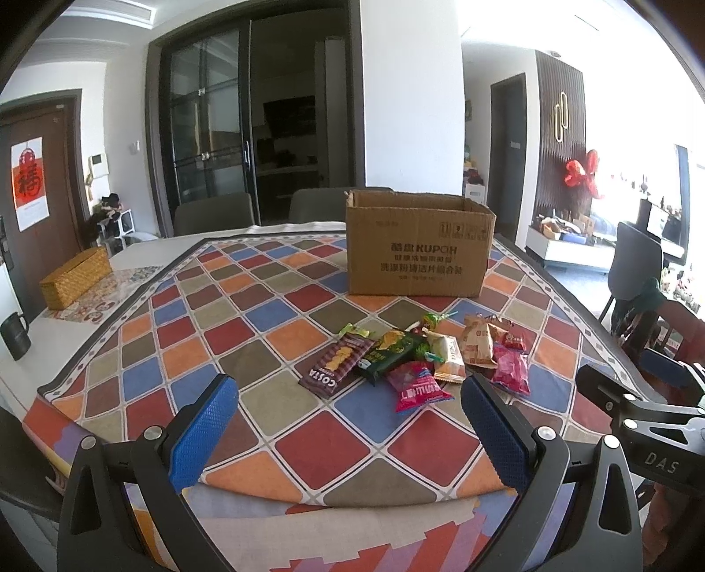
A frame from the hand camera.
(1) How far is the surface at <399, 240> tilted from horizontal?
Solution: 87°
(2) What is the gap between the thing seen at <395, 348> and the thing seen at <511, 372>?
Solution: 9 centimetres
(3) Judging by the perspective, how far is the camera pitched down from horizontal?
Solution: 28°
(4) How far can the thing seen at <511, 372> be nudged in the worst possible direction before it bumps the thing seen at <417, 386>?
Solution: 6 centimetres
